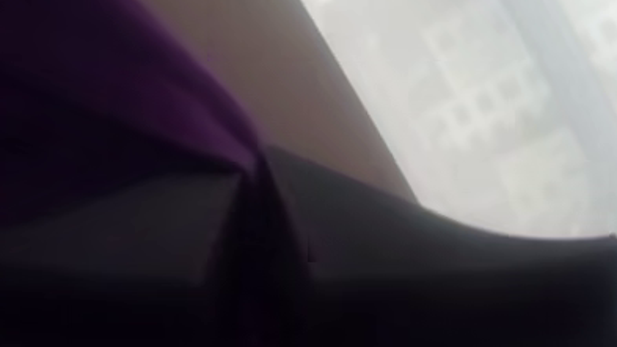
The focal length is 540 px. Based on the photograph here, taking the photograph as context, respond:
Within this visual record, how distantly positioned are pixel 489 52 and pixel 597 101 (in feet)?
0.572

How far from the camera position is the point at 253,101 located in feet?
1.719

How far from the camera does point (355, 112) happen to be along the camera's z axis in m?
0.620

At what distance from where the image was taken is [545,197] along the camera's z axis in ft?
2.503

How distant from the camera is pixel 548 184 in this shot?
754mm

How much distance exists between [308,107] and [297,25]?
0.343ft

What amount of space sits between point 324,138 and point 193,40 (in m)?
0.172

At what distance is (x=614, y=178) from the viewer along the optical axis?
0.693 metres

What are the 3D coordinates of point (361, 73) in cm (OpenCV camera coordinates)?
(8.4, -15.5, 83.1)

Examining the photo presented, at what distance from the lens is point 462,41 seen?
73.8cm

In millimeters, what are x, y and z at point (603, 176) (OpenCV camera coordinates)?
(423, 31, 702)

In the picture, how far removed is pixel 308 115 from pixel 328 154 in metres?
0.047

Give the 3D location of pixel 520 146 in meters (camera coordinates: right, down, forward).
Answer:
(0.311, -0.025, 0.756)

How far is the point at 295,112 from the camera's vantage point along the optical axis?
559 millimetres

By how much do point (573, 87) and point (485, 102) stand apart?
0.439 ft

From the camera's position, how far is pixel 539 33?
0.676m

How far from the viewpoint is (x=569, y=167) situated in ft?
2.389

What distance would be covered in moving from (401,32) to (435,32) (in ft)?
0.176
